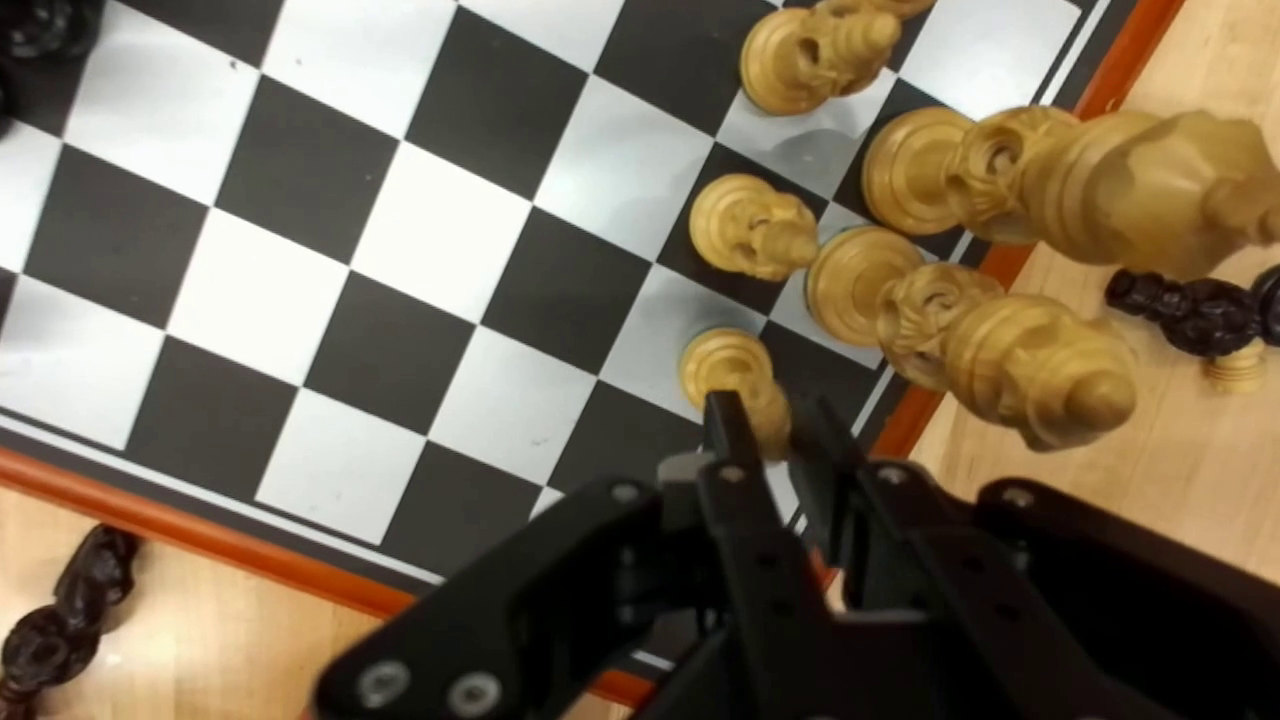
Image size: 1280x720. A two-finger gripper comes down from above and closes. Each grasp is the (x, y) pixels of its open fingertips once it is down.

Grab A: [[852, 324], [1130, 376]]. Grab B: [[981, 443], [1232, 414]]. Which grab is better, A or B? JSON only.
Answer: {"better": "A", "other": "finger_hits_object"}

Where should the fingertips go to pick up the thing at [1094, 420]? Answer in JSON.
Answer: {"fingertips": [[858, 419], [1135, 287]]}

